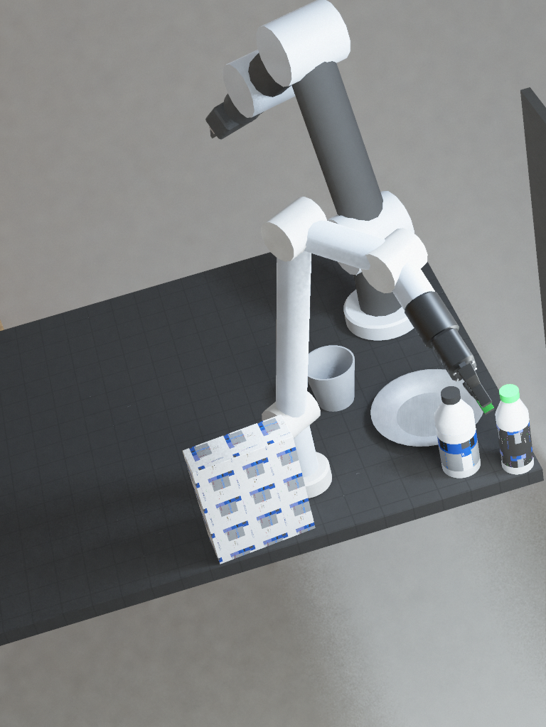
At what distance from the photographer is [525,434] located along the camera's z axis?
244.5 centimetres

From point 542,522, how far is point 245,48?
262.0cm

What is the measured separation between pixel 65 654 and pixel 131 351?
994 millimetres

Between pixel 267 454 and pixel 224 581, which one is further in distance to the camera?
pixel 224 581

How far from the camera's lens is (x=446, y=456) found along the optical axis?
8.170 feet

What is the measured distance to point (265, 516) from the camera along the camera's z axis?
243.5cm

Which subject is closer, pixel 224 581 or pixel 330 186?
pixel 330 186

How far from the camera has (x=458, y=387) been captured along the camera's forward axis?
2.66 m

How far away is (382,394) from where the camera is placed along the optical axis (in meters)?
2.67

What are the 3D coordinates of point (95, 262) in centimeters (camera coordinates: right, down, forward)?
(-54.3, -31.0, 479.5)

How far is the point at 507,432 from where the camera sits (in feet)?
7.99

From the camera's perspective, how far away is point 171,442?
2.71 meters

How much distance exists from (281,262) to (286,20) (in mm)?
568

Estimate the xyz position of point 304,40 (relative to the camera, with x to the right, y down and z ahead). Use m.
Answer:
(0.051, -0.526, 2.549)

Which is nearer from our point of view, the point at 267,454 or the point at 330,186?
the point at 267,454

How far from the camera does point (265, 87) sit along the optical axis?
110.92 inches

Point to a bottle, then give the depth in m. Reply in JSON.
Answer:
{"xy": [514, 432], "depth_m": 2.434}

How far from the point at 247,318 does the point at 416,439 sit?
498 mm
